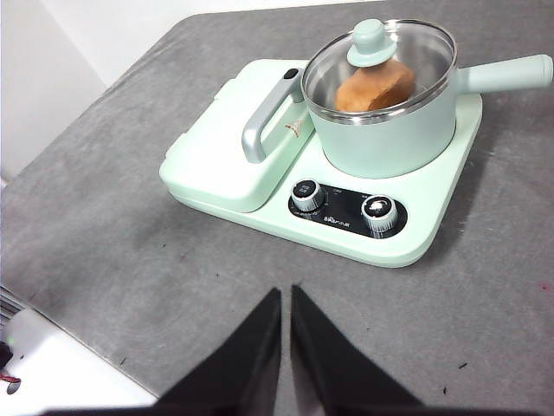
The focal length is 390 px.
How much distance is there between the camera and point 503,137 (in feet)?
1.56

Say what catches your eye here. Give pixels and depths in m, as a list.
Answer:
- small steamer [389,129]: 0.371 m
- lid [407,52]: 0.418 m
- orange-brown potato [374,87]: 0.400 m

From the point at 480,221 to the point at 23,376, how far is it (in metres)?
0.57

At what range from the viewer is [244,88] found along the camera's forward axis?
0.56 m

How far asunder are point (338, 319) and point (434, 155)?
0.651ft

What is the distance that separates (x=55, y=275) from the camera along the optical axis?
586 millimetres

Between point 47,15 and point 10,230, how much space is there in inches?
42.29

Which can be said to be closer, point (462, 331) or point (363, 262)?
point (462, 331)

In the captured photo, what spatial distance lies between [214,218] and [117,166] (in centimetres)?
27.8

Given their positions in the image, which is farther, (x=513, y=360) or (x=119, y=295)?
(x=119, y=295)

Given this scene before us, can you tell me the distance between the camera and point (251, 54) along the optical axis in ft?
2.68

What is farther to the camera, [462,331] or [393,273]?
[393,273]

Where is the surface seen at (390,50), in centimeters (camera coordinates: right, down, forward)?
(10.3, -15.0, 37.7)

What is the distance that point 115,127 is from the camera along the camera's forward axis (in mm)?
806

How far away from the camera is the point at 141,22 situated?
4.018 ft

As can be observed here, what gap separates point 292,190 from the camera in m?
0.43

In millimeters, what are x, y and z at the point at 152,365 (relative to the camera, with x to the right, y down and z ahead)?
(-147, 177, 439)

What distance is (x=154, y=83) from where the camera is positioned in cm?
87.7
